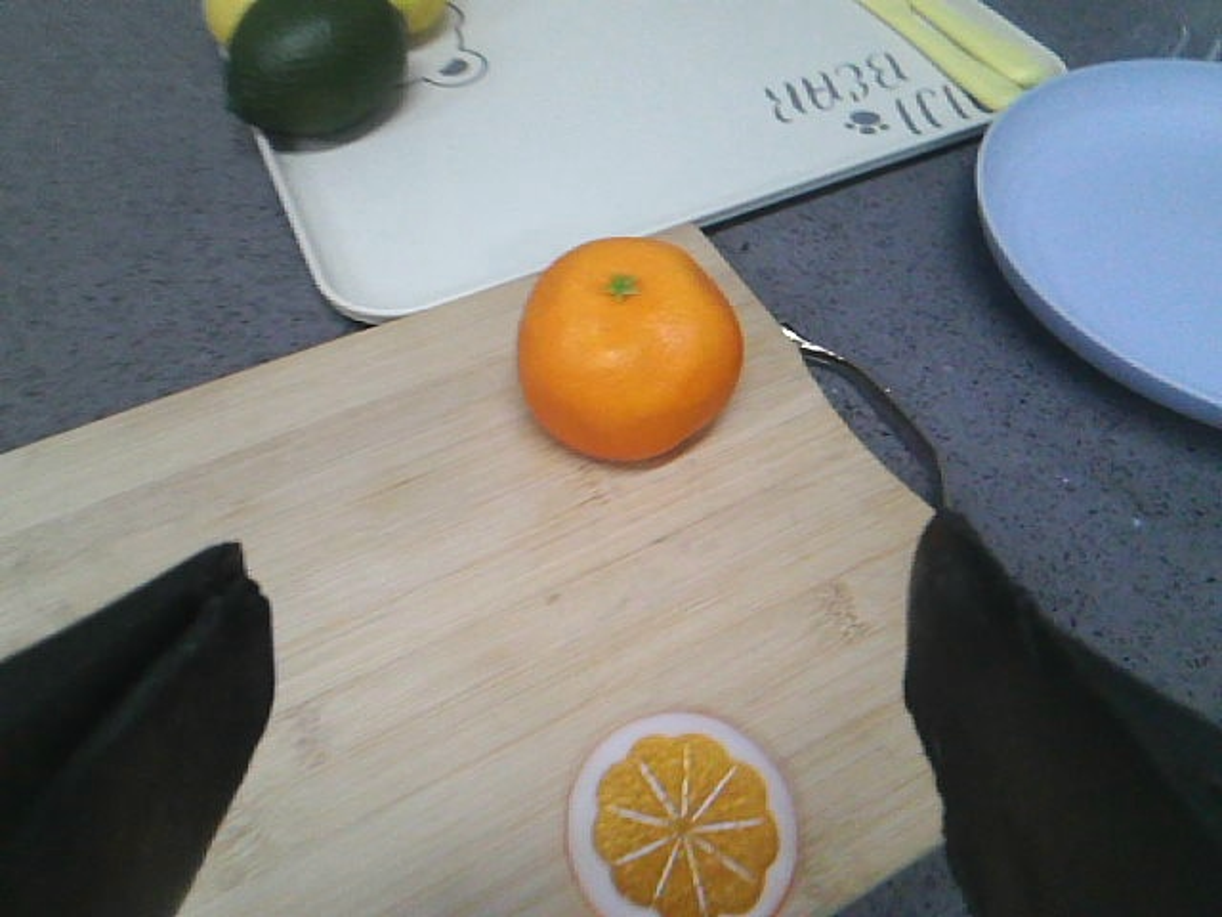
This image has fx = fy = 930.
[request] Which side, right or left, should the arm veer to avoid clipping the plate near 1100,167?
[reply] Left.
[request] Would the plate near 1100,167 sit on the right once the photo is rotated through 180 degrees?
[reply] No.
